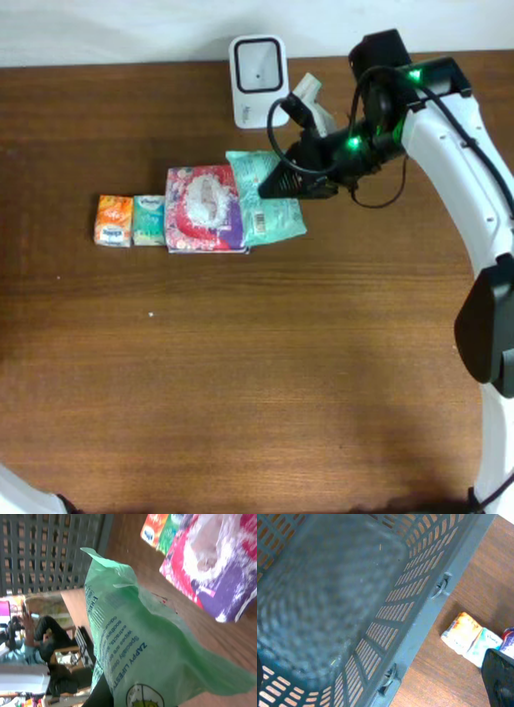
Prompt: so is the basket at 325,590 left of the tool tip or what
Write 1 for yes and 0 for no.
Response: 1

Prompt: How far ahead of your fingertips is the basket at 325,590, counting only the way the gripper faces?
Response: roughly 343 millimetres

